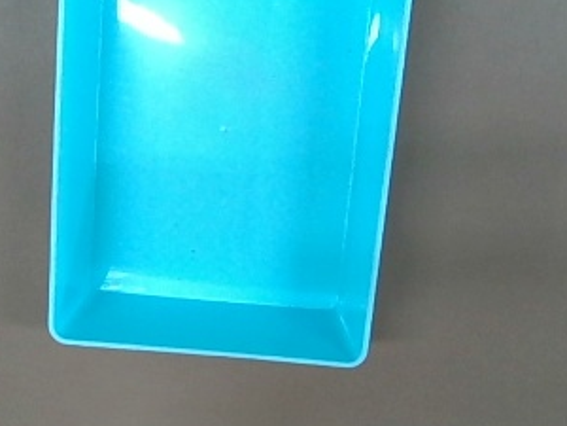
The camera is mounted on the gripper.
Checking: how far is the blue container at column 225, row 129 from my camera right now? The blue container at column 225, row 129 sits about 24.3 inches away.
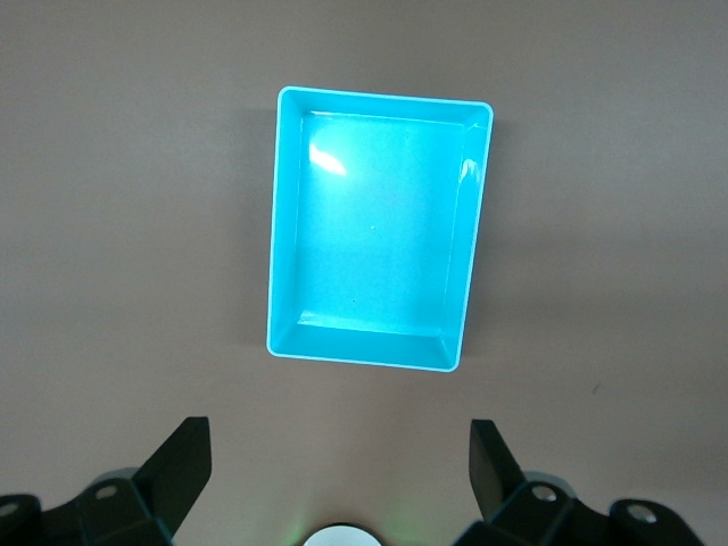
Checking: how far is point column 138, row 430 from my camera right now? Point column 138, row 430 sits about 27.3 inches away.
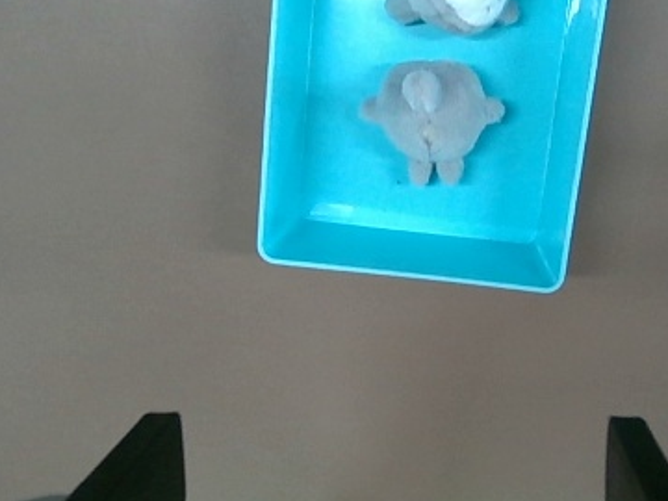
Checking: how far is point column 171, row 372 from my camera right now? Point column 171, row 372 sits about 29.0 inches away.
